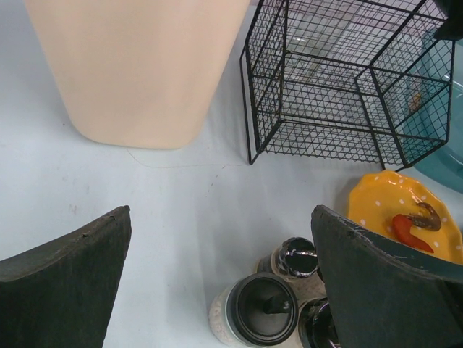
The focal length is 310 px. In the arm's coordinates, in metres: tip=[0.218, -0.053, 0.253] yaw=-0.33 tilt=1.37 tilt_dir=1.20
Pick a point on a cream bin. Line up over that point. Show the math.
Cream bin: pixel (139, 66)
Where the gripper would land: (174, 291)
Offset right in the picture ≈ -0.060 m
Offset up in the picture ≈ 0.173 m
Picture right, in the arm's axes = (cos(yaw), sin(yaw)) = (cos(-0.33), sin(-0.33)) = (0.946, -0.324)
Picture up, in the arm's axes = (-sin(yaw), cos(yaw)) = (0.324, 0.946)
Move = offset right * picture right + offset up * picture up = -0.060 * (0.946, -0.324) + 0.173 * (0.324, 0.946) = (-0.001, 0.183) m
New position = tip + move = (0.218, -0.053) + (-0.001, 0.183) = (0.217, 0.130) m
Length of the move = sqrt((-0.001)^2 + 0.183^2) = 0.183 m
Lined up already (within 0.02 m)? 0.183 >= 0.02, so no
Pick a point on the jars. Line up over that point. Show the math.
Jars: pixel (265, 308)
Where the gripper would land: (174, 291)
Offset right in the picture ≈ 0.070 m
Offset up in the picture ≈ -0.028 m
Picture right, in the arm's axes = (cos(yaw), sin(yaw)) = (cos(-0.33), sin(-0.33)) = (0.946, -0.324)
Picture up, in the arm's axes = (-sin(yaw), cos(yaw)) = (0.324, 0.946)
Move = offset right * picture right + offset up * picture up = 0.070 * (0.946, -0.324) + (-0.028) * (0.324, 0.946) = (0.057, -0.049) m
New position = tip + move = (0.218, -0.053) + (0.057, -0.049) = (0.275, -0.102) m
Length of the move = sqrt(0.057^2 + (-0.049)^2) = 0.075 m
Lined up already (within 0.02 m)? 0.075 >= 0.02, so no
